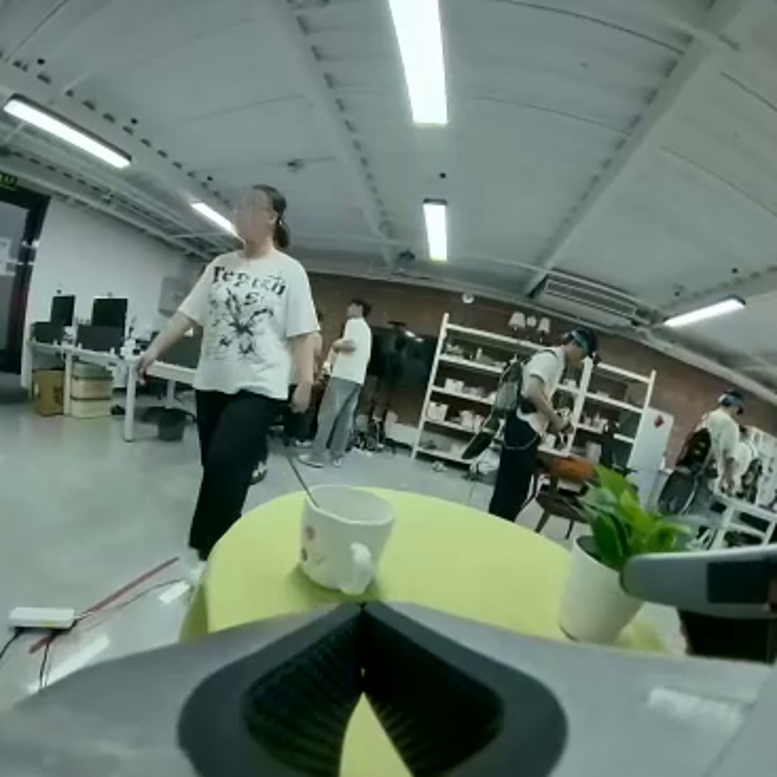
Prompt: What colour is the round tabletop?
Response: Yellow-green

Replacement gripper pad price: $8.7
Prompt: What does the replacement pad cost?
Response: The replacement gripper pad costs $8.7.

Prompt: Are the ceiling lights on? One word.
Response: Yes

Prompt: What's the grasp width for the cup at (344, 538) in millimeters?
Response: 88

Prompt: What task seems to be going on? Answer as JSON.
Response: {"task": "reaching toward a mug with a gripper"}

